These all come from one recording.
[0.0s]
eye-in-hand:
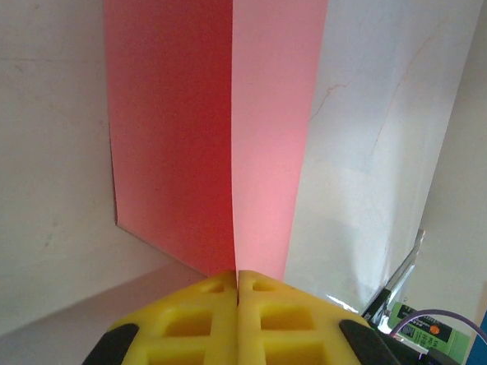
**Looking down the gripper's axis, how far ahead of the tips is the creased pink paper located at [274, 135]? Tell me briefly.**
Still 5.9 centimeters.

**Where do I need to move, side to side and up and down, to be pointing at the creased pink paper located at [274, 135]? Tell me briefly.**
Roughly 1.5 centimeters to the right and 2.5 centimeters up.

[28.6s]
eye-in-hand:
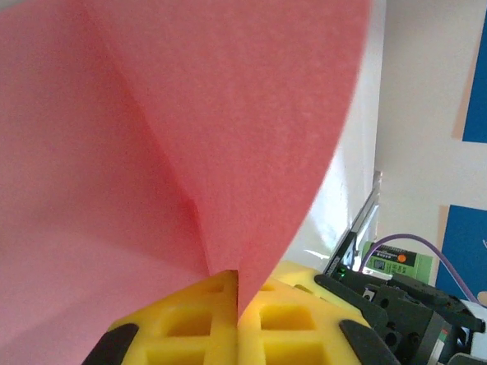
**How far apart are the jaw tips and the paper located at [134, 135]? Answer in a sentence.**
That's about 7.4 centimeters.

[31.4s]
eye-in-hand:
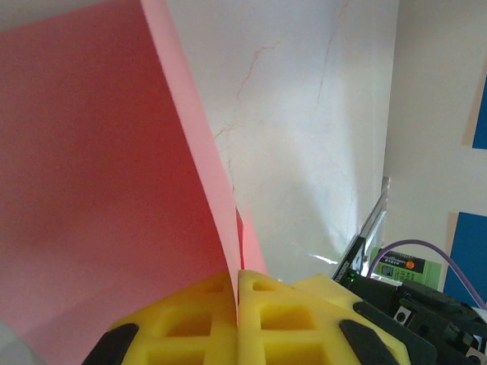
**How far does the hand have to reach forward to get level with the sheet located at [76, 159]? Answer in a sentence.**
That'd be 2.5 centimeters.

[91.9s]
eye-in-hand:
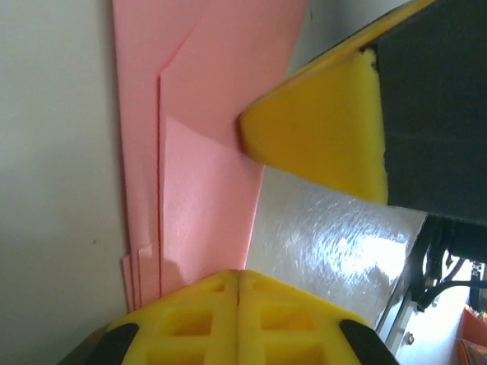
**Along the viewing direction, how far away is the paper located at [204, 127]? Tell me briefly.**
8.4 centimeters.

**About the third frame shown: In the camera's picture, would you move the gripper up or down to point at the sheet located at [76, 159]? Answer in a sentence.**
Shift up, then it points at the sheet located at [76, 159].

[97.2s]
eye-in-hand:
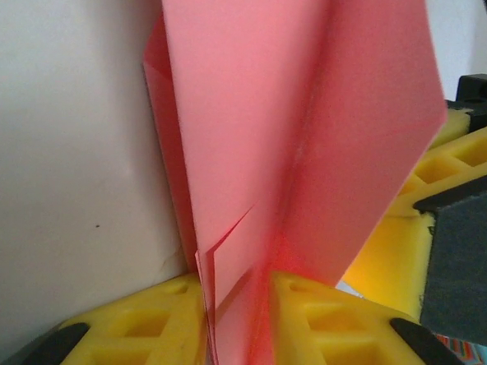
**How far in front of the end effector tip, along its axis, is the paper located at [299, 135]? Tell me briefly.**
Around 1.2 centimeters to go.

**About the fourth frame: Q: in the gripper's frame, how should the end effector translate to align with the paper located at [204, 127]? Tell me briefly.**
Roughly 0.9 centimeters to the left and 4.5 centimeters up.

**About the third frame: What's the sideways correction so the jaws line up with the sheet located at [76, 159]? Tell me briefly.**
About 5.2 centimeters to the left, I think.

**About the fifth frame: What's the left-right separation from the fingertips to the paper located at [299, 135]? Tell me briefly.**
Estimate: 1.6 centimeters to the right.

